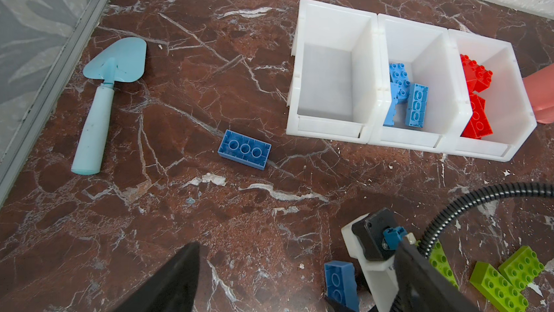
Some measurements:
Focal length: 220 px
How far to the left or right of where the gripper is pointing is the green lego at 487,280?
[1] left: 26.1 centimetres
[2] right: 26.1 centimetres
2
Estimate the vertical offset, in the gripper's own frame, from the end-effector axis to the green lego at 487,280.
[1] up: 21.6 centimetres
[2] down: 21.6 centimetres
2
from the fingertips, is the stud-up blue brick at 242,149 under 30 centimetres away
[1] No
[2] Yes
2
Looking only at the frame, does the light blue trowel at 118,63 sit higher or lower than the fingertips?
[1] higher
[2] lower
1
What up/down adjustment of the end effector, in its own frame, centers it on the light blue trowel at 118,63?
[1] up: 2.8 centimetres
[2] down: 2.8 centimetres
1
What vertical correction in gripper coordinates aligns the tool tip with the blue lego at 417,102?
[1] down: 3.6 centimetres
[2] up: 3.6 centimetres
1
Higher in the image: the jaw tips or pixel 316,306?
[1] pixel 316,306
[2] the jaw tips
2
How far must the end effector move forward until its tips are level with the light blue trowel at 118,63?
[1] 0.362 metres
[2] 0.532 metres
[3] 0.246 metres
3
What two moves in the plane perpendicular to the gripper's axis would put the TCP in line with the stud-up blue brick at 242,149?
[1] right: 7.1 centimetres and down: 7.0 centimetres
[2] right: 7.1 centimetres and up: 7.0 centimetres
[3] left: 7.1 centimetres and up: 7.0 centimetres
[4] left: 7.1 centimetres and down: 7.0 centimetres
4
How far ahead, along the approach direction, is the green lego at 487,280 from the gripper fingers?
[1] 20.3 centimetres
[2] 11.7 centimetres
2
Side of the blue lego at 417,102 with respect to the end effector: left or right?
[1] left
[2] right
2
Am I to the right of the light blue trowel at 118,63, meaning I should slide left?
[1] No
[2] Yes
2
